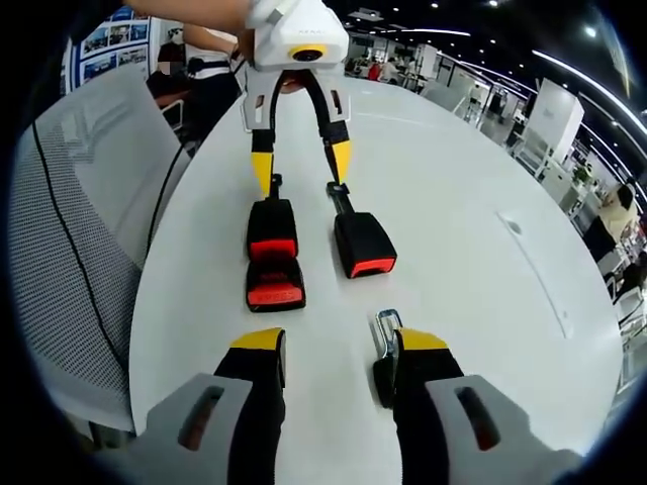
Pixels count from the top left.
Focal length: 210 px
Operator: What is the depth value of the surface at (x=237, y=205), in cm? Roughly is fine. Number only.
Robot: 27
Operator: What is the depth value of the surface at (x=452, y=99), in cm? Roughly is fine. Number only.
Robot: 100
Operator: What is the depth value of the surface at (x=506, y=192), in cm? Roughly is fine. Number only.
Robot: 44
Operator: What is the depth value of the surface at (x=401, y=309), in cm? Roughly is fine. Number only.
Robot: 20
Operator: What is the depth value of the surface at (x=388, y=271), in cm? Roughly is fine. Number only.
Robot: 22
